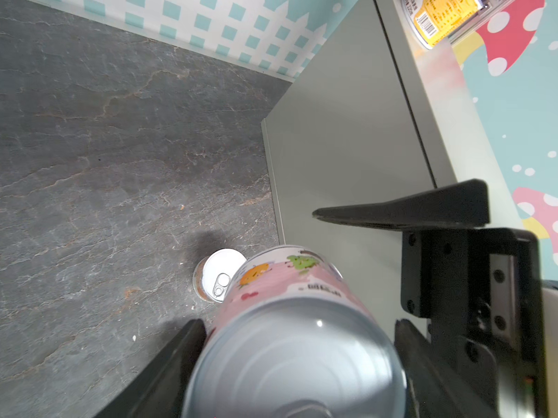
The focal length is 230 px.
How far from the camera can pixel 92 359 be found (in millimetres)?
322

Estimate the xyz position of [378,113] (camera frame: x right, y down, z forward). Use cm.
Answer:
(13.2, -11.9, 29.7)

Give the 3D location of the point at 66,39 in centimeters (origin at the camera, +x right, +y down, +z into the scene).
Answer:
(-34.4, -25.9, 40.4)

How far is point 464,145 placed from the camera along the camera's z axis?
266 millimetres

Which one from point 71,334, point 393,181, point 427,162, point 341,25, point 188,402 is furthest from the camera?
point 341,25

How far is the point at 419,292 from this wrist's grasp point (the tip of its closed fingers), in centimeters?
9.3

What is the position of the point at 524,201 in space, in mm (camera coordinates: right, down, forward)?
(652, -18, 567)

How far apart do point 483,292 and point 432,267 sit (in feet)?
0.09

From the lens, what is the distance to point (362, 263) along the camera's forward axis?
1.067ft

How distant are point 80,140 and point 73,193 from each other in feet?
0.26

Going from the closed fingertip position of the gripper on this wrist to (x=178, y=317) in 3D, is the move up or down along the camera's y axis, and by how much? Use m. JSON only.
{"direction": "down", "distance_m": 0.107}

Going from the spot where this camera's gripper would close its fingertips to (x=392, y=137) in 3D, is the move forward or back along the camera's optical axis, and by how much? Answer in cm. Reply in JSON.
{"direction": "forward", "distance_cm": 18.5}

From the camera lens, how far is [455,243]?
12.8 cm

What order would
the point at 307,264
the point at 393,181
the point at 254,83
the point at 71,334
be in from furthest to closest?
the point at 254,83 → the point at 71,334 → the point at 393,181 → the point at 307,264

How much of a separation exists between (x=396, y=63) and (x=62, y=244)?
48.4cm

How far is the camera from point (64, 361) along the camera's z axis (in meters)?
0.31

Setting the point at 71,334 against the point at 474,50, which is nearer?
the point at 71,334

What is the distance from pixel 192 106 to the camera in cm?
48.7

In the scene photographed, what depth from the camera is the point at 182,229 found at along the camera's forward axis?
415mm

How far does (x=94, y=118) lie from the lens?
39.3cm

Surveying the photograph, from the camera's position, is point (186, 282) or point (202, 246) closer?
point (186, 282)

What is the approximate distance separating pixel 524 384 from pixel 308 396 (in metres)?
0.10

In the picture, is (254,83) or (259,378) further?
(254,83)

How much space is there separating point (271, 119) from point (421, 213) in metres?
0.48

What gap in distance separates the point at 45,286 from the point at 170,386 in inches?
13.94

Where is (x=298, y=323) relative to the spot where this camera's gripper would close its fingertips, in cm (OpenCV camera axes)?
(-0.1, -1.5, -2.1)

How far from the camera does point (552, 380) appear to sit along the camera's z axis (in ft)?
0.29
